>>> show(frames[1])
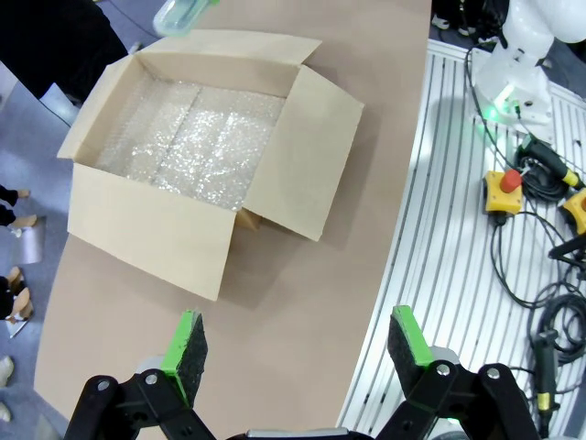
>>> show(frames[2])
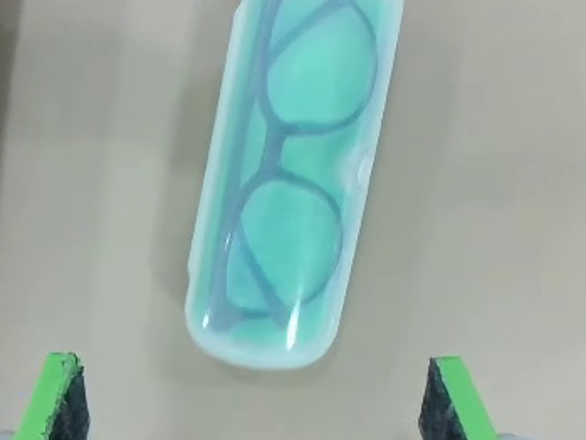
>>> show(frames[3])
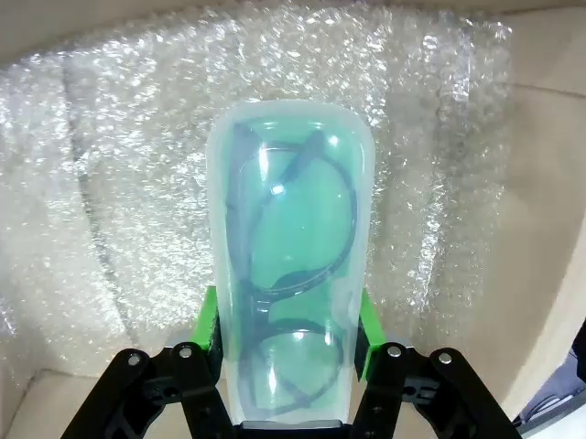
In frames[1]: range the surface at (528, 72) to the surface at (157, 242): 81.6 cm
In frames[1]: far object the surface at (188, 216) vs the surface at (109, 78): the surface at (109, 78)
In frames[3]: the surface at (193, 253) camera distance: 18.1 cm
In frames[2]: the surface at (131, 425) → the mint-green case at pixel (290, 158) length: 14.4 cm
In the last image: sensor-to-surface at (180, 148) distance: 15.7 cm
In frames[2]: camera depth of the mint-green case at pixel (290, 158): 22.2 cm
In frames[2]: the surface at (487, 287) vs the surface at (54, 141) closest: the surface at (54, 141)
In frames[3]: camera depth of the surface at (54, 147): 14.4 cm
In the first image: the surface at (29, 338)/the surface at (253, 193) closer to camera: the surface at (253, 193)
